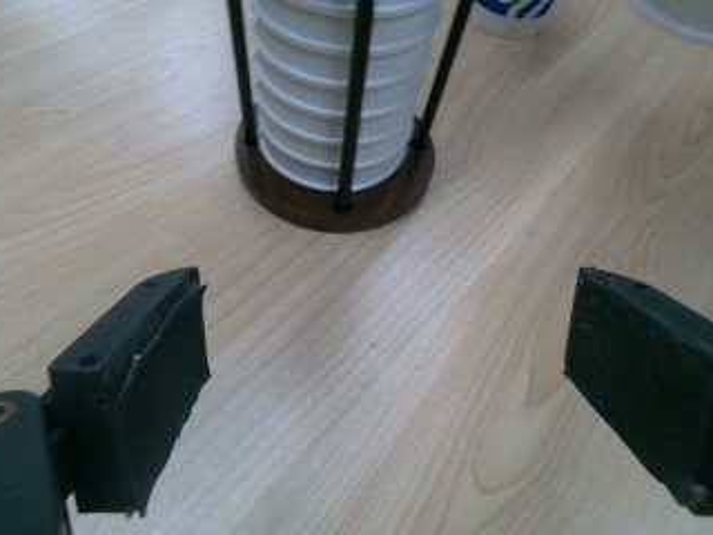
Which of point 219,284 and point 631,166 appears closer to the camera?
point 219,284

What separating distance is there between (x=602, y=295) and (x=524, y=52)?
320 mm

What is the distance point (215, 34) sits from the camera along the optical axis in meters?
0.322

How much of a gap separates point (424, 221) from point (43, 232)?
184 millimetres

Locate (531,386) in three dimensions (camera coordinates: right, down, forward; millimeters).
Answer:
(74, 51, 208)

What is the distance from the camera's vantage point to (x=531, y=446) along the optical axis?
0.193m

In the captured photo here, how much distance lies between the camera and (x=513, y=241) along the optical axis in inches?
9.93

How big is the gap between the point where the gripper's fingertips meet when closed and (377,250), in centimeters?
12.5

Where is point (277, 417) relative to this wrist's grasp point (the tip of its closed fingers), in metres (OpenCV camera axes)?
(-0.035, 0.051, 0.073)

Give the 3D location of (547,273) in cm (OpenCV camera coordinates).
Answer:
(9.4, 0.3, 24.3)

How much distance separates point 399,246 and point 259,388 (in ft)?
0.320

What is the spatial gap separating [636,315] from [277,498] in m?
0.138

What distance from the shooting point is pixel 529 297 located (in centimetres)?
23.4

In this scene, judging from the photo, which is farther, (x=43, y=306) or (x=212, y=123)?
(x=212, y=123)

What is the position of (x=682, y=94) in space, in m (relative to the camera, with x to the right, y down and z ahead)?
(0.230, -0.122, 0.350)

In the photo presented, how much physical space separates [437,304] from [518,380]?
47 millimetres

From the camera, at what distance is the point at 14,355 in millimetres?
185

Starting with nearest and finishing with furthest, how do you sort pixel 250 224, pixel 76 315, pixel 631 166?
1. pixel 76 315
2. pixel 250 224
3. pixel 631 166

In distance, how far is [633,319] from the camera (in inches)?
3.22

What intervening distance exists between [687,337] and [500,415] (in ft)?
0.449

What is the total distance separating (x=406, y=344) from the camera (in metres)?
0.211

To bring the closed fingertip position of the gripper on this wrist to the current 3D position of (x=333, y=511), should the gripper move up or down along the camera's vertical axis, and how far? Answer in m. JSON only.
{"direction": "down", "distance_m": 0.079}

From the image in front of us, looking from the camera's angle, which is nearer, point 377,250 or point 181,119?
point 377,250

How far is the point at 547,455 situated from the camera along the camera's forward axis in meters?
0.192

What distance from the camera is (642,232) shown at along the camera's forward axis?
267mm

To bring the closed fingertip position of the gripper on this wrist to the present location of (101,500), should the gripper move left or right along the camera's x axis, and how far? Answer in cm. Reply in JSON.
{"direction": "left", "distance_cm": 4.1}

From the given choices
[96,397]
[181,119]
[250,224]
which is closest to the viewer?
[96,397]
